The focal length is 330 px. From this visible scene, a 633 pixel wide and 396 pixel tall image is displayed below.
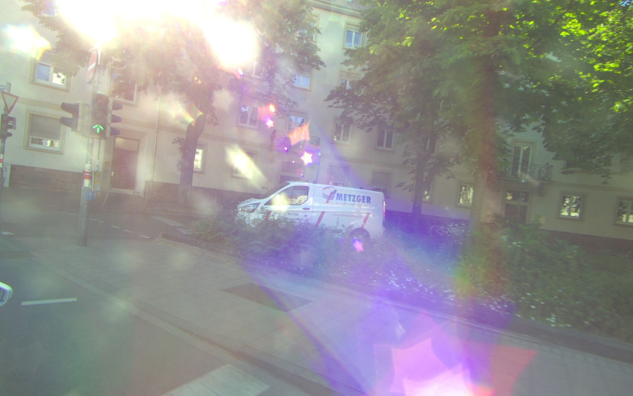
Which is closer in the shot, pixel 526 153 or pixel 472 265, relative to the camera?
pixel 472 265

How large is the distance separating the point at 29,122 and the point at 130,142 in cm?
428

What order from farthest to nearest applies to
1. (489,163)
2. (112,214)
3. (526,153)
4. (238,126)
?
1. (526,153)
2. (238,126)
3. (112,214)
4. (489,163)

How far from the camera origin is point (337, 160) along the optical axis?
71.2 feet

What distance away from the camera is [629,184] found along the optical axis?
788 inches

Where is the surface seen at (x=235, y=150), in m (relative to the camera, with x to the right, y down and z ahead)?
(-5.07, -3.32, 19.99)

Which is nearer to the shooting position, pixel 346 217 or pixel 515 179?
pixel 346 217

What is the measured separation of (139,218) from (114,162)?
783 centimetres

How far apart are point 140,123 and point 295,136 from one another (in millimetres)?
8914

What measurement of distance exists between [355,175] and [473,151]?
48.0ft

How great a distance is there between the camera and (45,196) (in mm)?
14257

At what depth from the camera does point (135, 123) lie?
58.0ft

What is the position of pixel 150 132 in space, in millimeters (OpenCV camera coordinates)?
(-9300, -3965, 18043)

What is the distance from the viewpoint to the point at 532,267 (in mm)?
5280

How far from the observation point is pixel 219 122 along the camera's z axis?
19.5 meters

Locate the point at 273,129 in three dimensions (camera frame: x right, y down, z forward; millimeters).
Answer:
(-2797, -4733, 20670)

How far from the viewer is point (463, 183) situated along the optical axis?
22275 millimetres

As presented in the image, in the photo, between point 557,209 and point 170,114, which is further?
point 557,209

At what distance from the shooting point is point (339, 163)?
21722mm

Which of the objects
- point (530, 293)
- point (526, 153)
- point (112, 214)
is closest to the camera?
point (530, 293)

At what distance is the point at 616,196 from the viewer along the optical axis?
66.3ft

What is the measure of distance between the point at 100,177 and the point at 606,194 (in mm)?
28690

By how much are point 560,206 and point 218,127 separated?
2226cm
